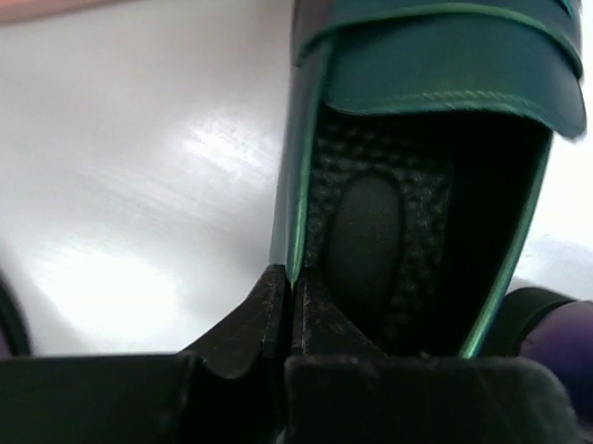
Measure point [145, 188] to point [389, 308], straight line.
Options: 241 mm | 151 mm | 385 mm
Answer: 151 mm
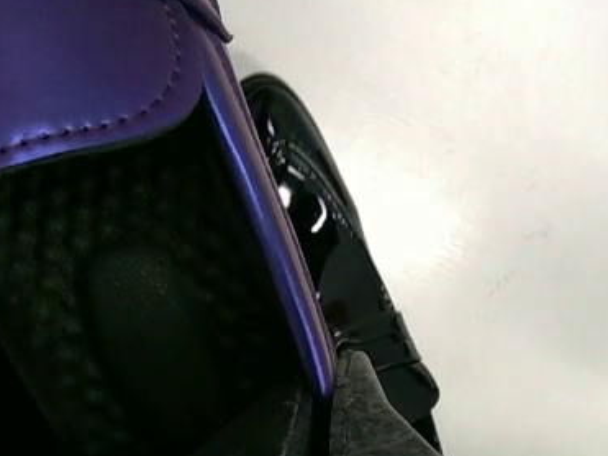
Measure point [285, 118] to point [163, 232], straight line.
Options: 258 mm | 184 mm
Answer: 184 mm
